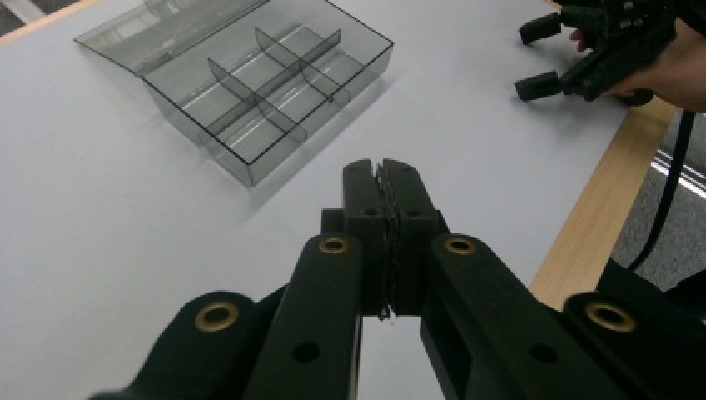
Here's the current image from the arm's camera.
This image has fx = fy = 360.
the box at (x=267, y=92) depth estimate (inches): 13.2
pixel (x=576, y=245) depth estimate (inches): 12.7
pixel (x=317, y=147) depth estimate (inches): 12.9
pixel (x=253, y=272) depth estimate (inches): 10.6
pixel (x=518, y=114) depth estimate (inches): 14.8
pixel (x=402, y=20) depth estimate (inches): 16.6
